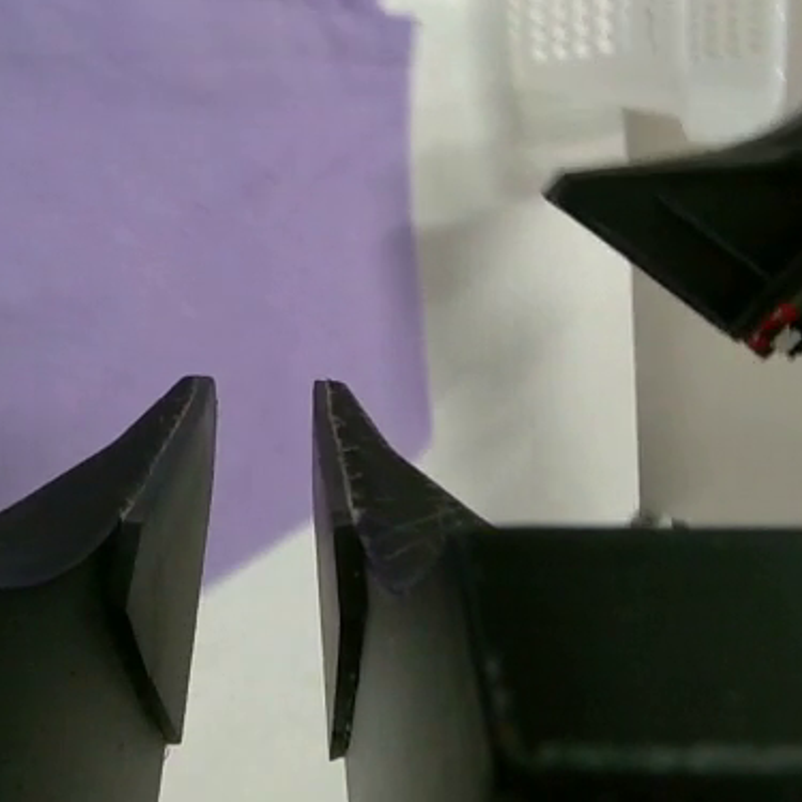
Input: side-to-side offset of the cloth at 101,133 from fingertips
Output: 5.5 centimeters left.
Input: How far ahead of the fingertips is the cloth at 101,133, measured along the gripper's pointing direction?
Output: 12.5 centimeters.
